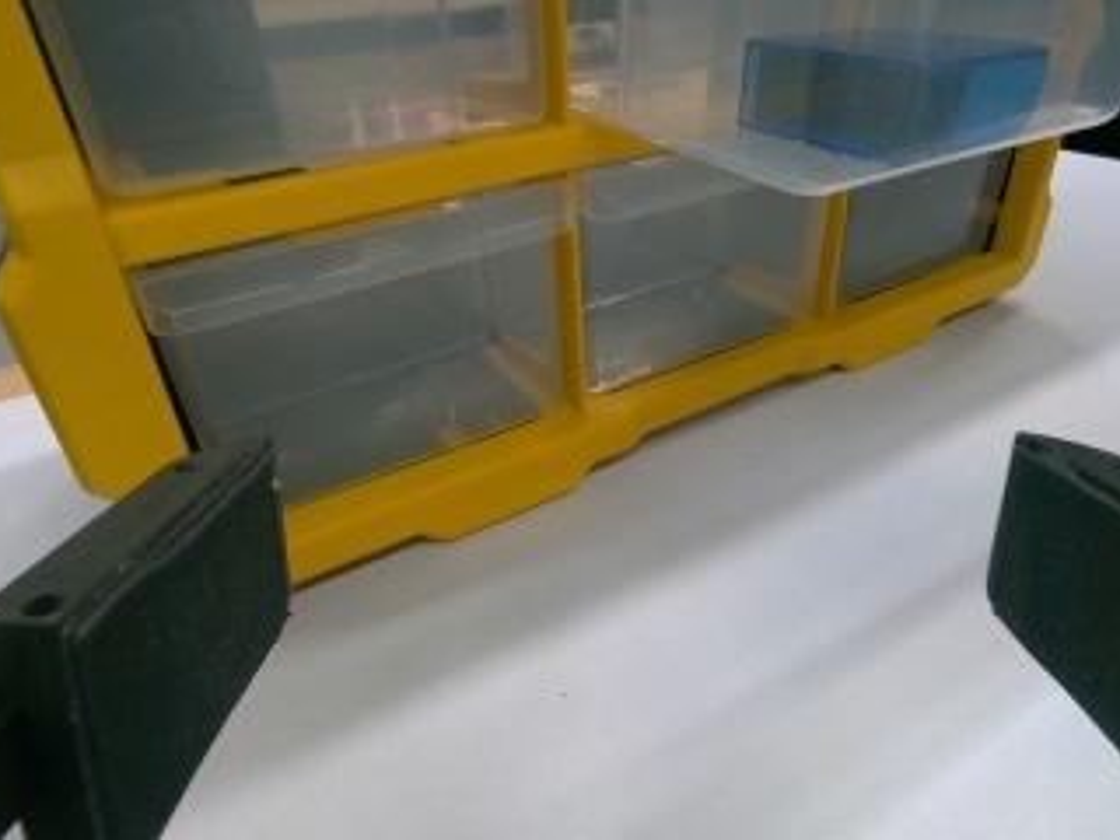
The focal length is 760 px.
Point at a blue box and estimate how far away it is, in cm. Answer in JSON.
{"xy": [901, 96], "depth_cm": 15.8}
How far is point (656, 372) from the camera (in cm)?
28.2
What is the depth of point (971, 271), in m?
0.350
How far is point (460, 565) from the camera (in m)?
0.239
